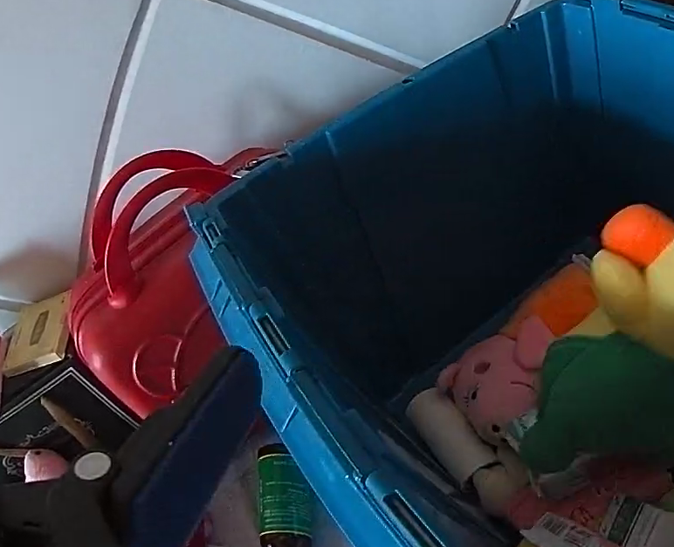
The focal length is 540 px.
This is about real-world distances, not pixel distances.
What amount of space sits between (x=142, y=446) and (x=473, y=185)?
43.7 cm

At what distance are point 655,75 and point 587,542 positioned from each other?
1.236ft

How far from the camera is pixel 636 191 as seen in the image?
477mm

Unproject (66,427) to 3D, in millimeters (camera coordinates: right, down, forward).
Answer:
(-328, 186, 562)

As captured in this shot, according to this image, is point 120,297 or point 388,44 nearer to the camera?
point 120,297

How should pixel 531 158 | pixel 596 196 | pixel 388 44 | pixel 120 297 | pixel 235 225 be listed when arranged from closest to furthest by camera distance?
pixel 235 225
pixel 120 297
pixel 531 158
pixel 596 196
pixel 388 44

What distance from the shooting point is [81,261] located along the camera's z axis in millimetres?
609

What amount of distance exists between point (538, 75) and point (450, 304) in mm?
245

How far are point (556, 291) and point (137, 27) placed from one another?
1.600 ft

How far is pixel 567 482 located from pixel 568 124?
1.155 ft

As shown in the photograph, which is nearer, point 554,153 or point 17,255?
point 554,153

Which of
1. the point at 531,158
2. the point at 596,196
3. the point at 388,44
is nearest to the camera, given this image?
the point at 531,158

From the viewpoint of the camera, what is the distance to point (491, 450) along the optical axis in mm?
440

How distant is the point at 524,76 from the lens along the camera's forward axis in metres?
0.447

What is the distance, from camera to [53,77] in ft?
1.566

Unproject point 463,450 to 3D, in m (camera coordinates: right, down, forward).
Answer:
(0.104, 0.159, 0.450)

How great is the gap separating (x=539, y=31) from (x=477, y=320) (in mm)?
311

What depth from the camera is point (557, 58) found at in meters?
0.451

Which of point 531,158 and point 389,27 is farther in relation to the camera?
point 389,27

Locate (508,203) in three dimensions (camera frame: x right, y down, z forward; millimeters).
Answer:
(169, -68, 508)

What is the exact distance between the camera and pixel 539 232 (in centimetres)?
54.9

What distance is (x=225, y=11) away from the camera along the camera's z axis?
500mm

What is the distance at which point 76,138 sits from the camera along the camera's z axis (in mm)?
525
